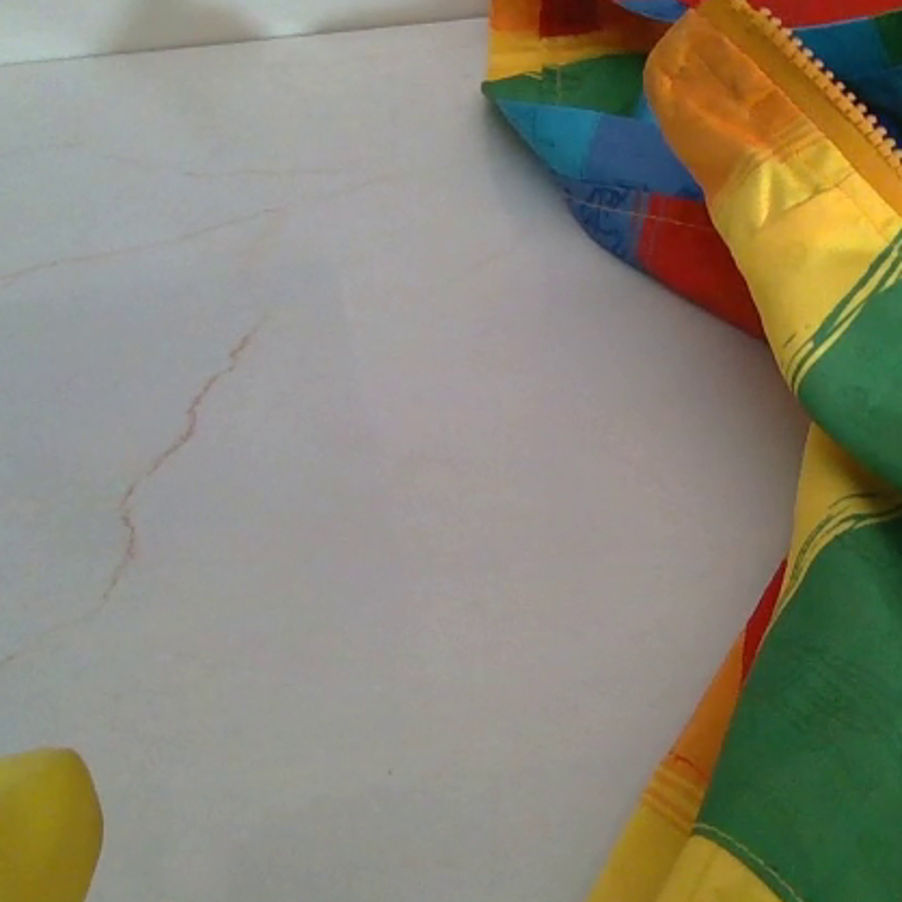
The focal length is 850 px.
- distance from fingertips to the zipper teeth at (799, 55)? (in millimetres) Return JSON.
- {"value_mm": 171}
